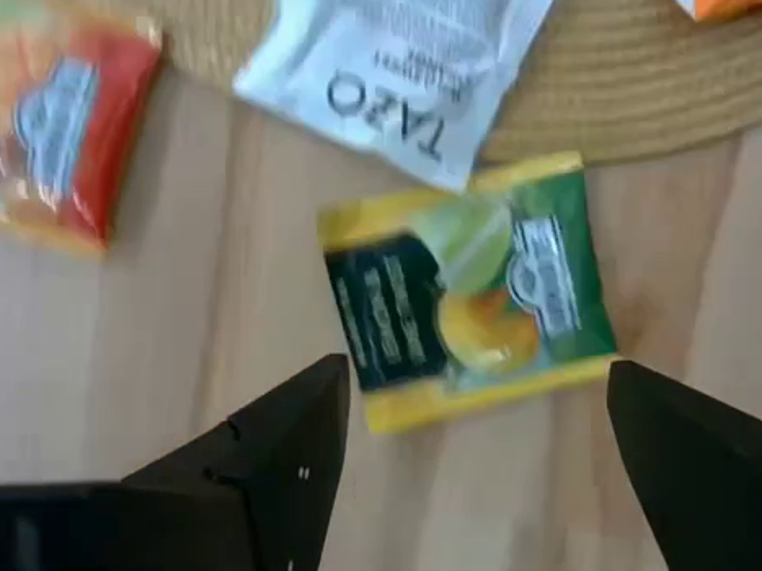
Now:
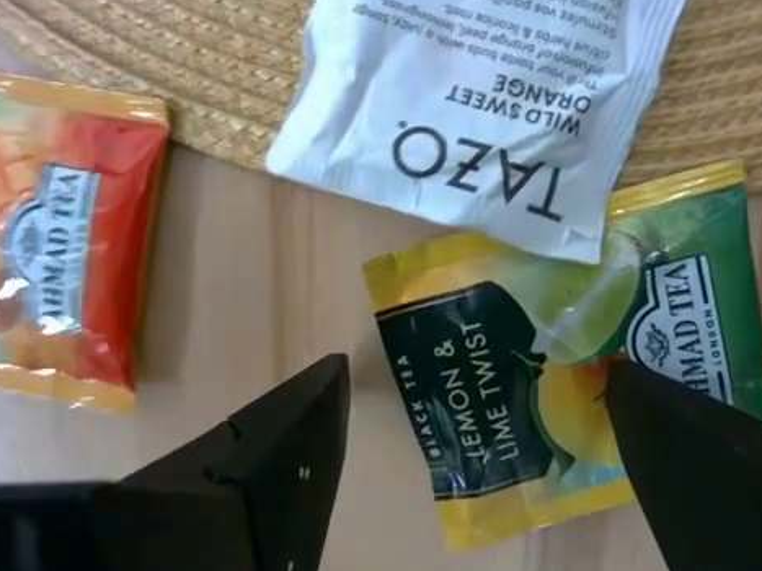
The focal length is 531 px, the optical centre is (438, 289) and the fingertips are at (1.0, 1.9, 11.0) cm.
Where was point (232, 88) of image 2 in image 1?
[215, 26]
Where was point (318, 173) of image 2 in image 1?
[271, 100]
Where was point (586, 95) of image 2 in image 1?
[467, 72]
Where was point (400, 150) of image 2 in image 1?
[333, 90]
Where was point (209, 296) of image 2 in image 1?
[175, 181]
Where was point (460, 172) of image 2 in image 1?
[373, 113]
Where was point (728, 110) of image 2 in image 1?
[568, 102]
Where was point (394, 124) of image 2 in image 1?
[331, 71]
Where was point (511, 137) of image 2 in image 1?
[412, 92]
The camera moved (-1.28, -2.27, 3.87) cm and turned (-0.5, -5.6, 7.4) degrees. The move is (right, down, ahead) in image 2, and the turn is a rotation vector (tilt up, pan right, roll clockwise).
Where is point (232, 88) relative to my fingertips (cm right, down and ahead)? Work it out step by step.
In image 1: (215, 26)
Lens distortion: small
Without the rotation = (215, 26) rotated by (0.5, 5.6, -7.4) degrees = (242, 57)
Parallax in y = 57 − 88 = -31 px
Pixels from centre = 57 − 289 = -232 px
Depth = (focal length × move down − pixels from centre × move ahead) ÷ parallax = (531 × (-2.27) − (-232) × 3.87) ÷ (-31) = (-1205.37 − (-897.84)) ÷ (-31) = -307.53 ÷ (-31) = 9.9 cm
Right of the camera = (x − centre x) × depth ÷ focal length = (232 − 438) × 9.9 ÷ 531 = -3.8 cm
Down from the camera = (y − centre y) × depth ÷ focal length = (88 − 289) × 9.9 ÷ 531 = -3.7 cm
From the fingertips = (right, down, depth) − fingertips = (-3.8, -3.7, 9.9) − (1.0, 1.9, 11.0) = (-4.8, -5.6, -1.1) cm
Is that point where the fingertips would close? no
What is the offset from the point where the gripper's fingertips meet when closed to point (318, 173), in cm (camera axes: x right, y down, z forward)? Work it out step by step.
In image 1: (271, 100)
Lens distortion: small
Without the rotation = (271, 100) rotated by (0.5, 5.6, -7.4) degrees = (304, 119)
Parallax in y = 119 − 173 = -54 px
Pixels from centre = 119 − 289 = -170 px
Depth = (focal length × move down − pixels from centre × move ahead) ÷ parallax = (531 × (-2.27) − (-170) × 3.87) ÷ (-54) = (-1205.37 − (-657.9)) ÷ (-54) = -547.47 ÷ (-54) = 10.1 cm
Right of the camera = (x − centre x) × depth ÷ focal length = (318 − 438) × 10.1 ÷ 531 = -2.3 cm
Down from the camera = (y − centre y) × depth ÷ focal length = (173 − 289) × 10.1 ÷ 531 = -2.2 cm
From the fingertips = (right, down, depth) − fingertips = (-2.3, -2.2, 10.1) − (1.0, 1.9, 11.0) = (-3.3, -4.1, -0.9) cm
Is that point where the fingertips would close? no
